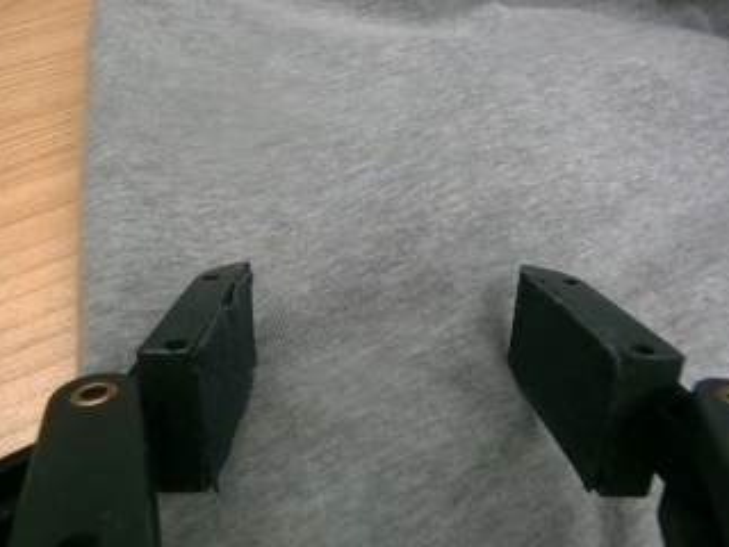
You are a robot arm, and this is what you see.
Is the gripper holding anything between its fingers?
No, its fingers are open.
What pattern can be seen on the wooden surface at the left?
It has fine wood grain lines running across it.
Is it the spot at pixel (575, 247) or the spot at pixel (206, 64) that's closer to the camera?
That would be the spot at pixel (575, 247).
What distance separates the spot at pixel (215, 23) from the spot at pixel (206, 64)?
About 2 cm, straight-line.
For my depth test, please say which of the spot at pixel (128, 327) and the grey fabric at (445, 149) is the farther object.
The farther one is the grey fabric at (445, 149).
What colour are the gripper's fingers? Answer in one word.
Black
